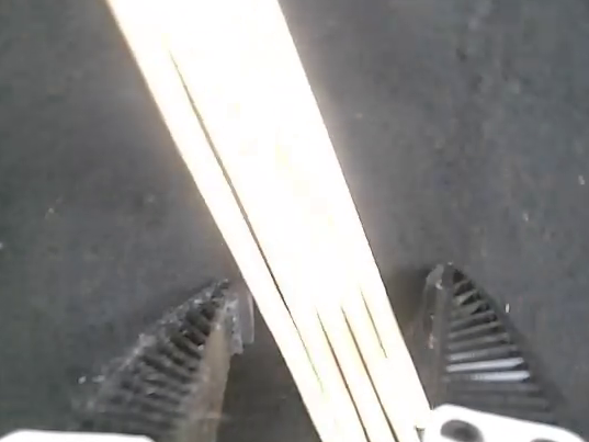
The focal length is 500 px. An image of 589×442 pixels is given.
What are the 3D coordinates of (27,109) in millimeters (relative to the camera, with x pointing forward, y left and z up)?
(101, 55, 23)

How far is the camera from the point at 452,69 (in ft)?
0.39

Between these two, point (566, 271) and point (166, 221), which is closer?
point (166, 221)

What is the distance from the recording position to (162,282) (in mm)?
122

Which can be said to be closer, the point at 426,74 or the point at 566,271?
the point at 426,74

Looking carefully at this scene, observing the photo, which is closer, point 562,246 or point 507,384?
point 507,384

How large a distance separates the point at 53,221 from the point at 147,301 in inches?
1.15

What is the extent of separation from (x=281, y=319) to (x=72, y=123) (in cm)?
6.6

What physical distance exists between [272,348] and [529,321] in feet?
0.25

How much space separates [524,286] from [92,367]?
0.392 ft

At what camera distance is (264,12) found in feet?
0.33

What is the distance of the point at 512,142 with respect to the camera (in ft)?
0.42

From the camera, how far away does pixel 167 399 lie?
0.285ft

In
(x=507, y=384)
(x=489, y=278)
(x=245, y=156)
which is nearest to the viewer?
(x=507, y=384)

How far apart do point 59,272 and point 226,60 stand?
63 millimetres

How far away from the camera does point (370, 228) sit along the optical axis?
127 millimetres

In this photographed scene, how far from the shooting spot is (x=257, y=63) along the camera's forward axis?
0.334ft

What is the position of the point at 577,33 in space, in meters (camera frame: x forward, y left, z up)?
(0.121, -0.069, 0.046)

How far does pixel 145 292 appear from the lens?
0.12 meters

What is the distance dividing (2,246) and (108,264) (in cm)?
2.3

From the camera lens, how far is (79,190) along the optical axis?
0.360ft

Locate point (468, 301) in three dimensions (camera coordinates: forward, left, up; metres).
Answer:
(0.109, -0.038, -0.017)

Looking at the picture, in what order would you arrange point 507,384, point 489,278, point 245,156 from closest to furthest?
point 507,384 → point 245,156 → point 489,278
